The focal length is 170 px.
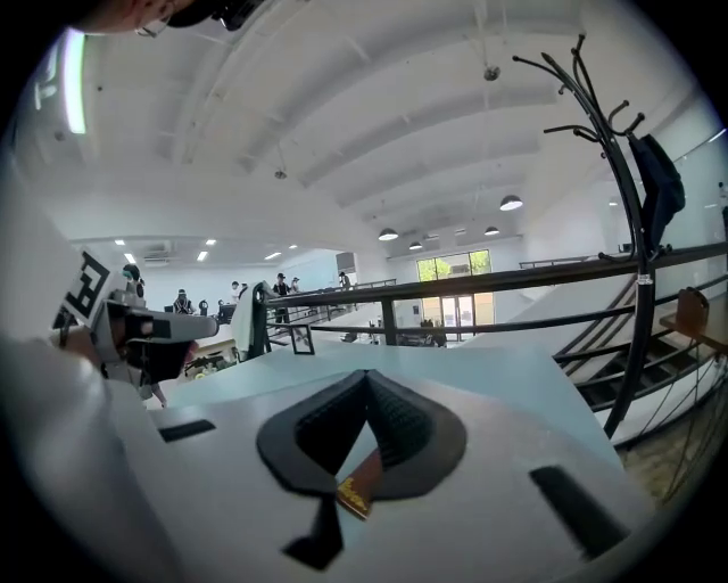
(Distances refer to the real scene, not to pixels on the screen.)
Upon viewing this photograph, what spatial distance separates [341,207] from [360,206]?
58.4cm

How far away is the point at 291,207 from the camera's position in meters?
3.730

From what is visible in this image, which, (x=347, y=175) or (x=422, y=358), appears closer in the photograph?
(x=422, y=358)

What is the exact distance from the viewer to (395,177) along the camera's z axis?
3.967 m

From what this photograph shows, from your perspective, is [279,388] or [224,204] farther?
[224,204]

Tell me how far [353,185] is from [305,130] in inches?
81.70

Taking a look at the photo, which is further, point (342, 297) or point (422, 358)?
point (342, 297)

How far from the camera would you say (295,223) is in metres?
3.857

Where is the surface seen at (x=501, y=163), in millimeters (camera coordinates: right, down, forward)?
(3237, -2926, 2943)

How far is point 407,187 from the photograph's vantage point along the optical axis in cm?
428.5

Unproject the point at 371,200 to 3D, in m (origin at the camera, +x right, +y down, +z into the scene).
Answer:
(0.160, -2.564, 4.896)

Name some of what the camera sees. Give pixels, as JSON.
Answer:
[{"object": "brown book", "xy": [355, 486]}]

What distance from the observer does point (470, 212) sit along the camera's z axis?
200.20 inches

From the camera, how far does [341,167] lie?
3494 mm

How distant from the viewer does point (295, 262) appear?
6039 millimetres

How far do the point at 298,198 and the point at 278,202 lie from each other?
59.9 cm

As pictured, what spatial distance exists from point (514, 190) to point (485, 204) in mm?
1101

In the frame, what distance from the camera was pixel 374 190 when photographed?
447.8 centimetres
